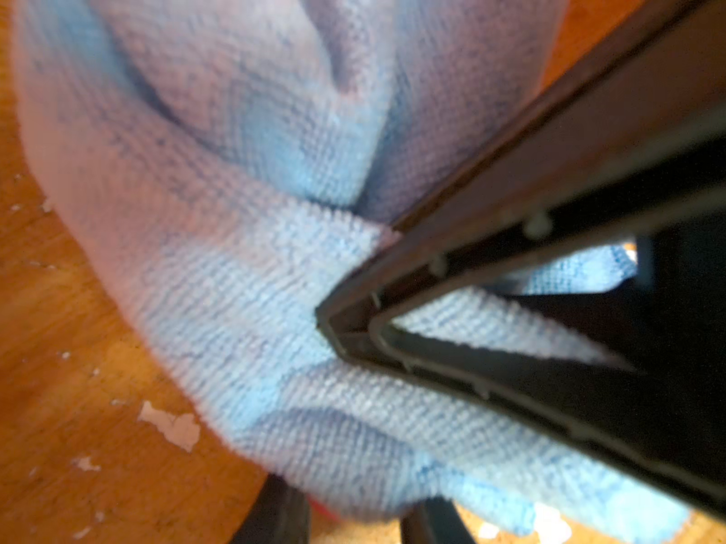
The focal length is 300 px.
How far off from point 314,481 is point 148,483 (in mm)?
58

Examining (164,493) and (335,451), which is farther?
(164,493)

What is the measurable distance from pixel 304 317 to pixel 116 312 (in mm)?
68

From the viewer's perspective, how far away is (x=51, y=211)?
0.087 metres

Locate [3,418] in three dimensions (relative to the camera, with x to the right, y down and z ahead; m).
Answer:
(-0.102, 0.039, 0.082)

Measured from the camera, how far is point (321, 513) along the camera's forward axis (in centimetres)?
9.7

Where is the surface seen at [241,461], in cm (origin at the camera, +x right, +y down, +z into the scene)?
(-3.8, 5.5, 9.4)

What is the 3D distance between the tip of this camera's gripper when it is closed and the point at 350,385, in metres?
0.038

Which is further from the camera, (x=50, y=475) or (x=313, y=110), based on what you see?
(x=50, y=475)

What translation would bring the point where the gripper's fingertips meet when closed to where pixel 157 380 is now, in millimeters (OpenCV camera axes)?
(-58, -18, -6)

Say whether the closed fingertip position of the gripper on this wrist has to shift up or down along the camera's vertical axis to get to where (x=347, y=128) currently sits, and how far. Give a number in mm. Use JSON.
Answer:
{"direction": "up", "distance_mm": 76}

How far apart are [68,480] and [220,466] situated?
4.2cm

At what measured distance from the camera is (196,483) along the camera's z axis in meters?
0.091

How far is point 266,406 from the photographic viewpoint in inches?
2.72

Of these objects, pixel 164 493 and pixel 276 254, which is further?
pixel 164 493

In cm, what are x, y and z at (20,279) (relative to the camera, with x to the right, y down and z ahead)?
(-10.0, 0.2, 8.4)

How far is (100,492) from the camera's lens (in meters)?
0.086

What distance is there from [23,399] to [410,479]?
0.109 m

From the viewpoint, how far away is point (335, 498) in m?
0.069

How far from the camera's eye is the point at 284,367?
0.221 ft

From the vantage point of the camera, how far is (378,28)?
2.44 inches

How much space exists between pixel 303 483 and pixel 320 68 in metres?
0.084

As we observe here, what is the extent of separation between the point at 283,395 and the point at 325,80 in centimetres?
6.5

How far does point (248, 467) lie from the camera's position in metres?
0.095
